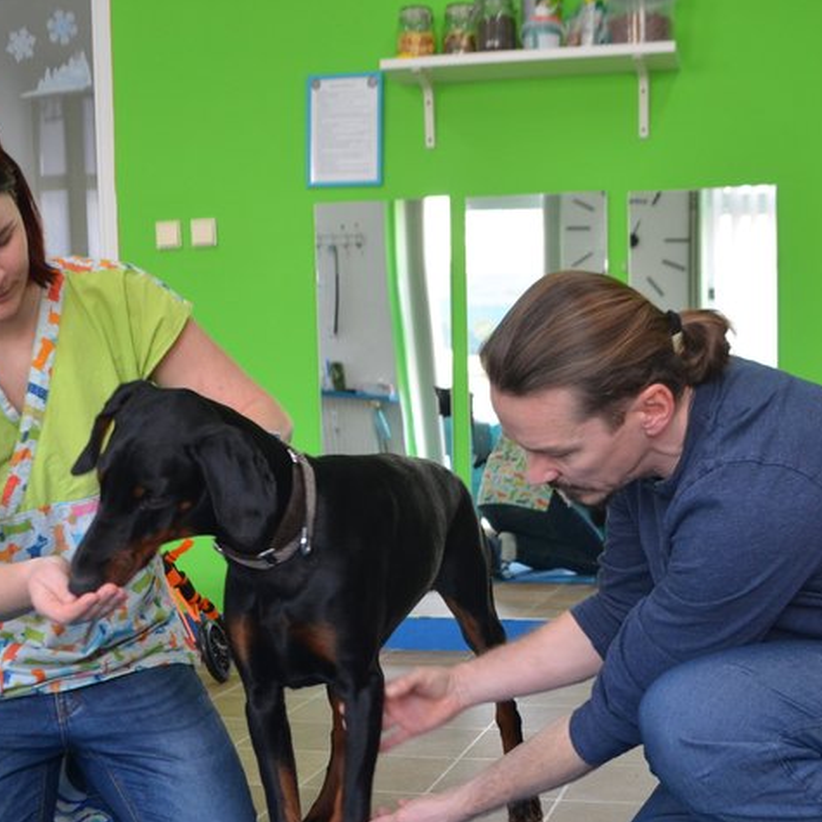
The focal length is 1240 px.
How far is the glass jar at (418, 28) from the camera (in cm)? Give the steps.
Endpoints: (416, 5), (416, 57)
True size ≈ 18.2 cm
Size in pixels = 57 - 5 = 52 px
Distance from the camera = focal length · true size / size in pixels = 1240 · 18.2 / 52 = 434.0 cm
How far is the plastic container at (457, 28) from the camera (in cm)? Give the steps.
Endpoints: (459, 2), (459, 53)
True size ≈ 17.8 cm
Size in pixels = 53 - 2 = 51 px
Distance from the camera = focal length · true size / size in pixels = 1240 · 17.8 / 51 = 432.8 cm
